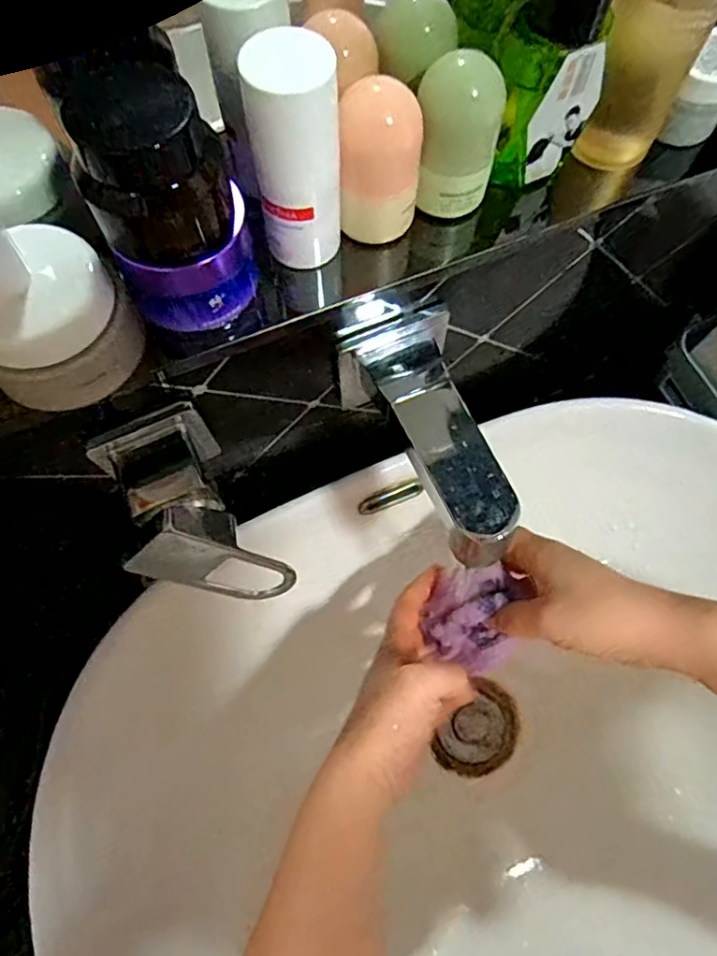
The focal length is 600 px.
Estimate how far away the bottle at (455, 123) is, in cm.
26.5
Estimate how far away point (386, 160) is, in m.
0.247
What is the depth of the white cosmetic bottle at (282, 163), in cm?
24.3
